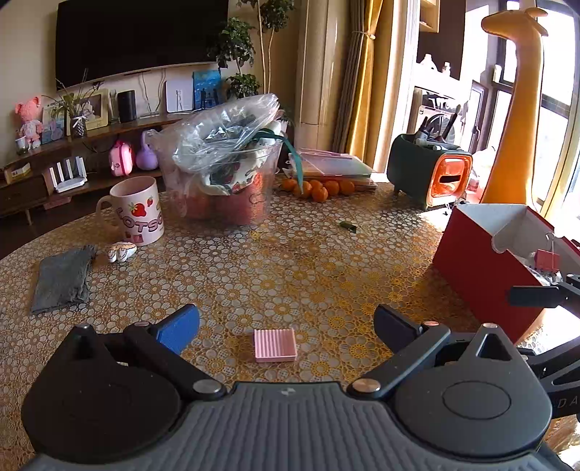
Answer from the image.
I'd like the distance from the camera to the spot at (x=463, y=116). ~186.1 cm
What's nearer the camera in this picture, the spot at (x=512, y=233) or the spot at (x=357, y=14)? The spot at (x=512, y=233)
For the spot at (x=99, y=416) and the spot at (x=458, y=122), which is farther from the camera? The spot at (x=458, y=122)
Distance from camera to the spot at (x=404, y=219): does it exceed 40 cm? Yes
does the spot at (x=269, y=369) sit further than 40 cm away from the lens No
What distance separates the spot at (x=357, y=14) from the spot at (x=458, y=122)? ~124.4 cm
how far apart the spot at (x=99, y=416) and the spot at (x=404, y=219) ~57.5 cm
